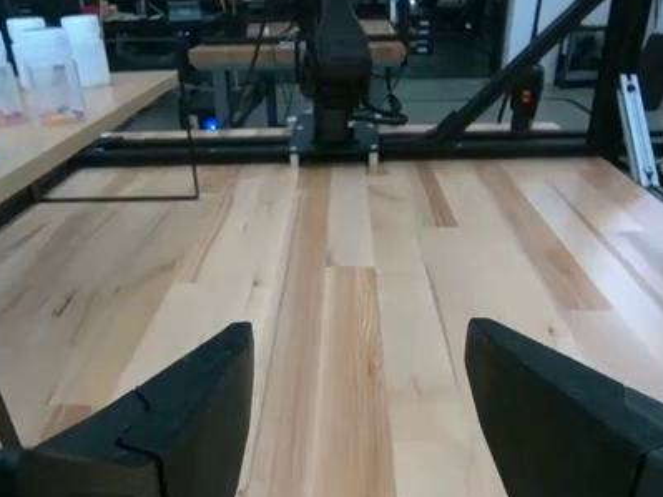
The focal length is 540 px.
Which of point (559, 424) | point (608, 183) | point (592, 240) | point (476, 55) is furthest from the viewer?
point (476, 55)

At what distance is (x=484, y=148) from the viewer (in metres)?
0.752

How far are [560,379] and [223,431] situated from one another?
1.98 inches

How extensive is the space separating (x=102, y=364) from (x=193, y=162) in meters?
0.393

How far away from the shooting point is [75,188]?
0.683m

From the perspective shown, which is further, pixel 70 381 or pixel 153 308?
pixel 153 308

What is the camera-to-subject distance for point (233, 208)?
2.014 ft

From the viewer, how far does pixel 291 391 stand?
0.343 m

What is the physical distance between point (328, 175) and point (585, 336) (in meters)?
0.399

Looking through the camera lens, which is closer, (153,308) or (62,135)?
(62,135)

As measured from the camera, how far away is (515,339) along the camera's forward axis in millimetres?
95

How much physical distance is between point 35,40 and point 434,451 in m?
0.375

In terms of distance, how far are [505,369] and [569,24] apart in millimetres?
727

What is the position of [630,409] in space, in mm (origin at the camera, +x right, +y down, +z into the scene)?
(38, 20, 69)

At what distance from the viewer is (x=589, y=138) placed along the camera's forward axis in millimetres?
747

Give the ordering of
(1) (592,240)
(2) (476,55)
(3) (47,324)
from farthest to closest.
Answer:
1. (2) (476,55)
2. (1) (592,240)
3. (3) (47,324)

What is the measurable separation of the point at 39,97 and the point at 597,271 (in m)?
0.466

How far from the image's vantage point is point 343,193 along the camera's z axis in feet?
2.130

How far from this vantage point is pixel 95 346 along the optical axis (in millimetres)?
386

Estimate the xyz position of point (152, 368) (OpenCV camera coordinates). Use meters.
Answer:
(-0.124, 0.082, 0.364)

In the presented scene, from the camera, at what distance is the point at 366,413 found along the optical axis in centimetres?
32.5

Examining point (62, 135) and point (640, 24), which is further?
point (640, 24)

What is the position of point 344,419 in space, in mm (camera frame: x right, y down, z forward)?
(8, 102, 321)
